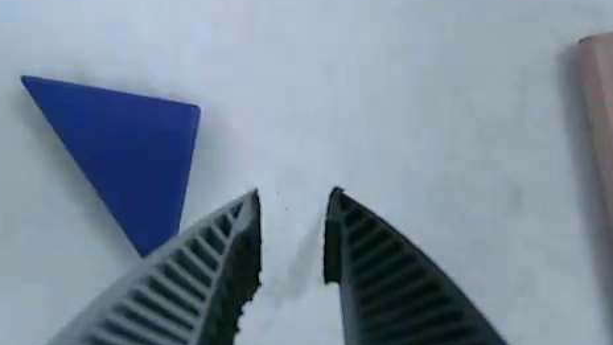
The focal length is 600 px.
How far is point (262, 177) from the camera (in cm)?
15.9
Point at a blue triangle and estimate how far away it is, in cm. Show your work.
Location: (130, 140)
Edges: (80, 168), (177, 102)
Size in the image = sqrt((177 - 80)^2 + (168 - 102)^2) = 117 px
Real size ≈ 2.9 cm
Depth = focal length * real size / size in the image = 600 * 2.9 / 117 = 14.9 cm
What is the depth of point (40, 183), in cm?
15.7
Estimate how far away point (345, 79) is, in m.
0.162
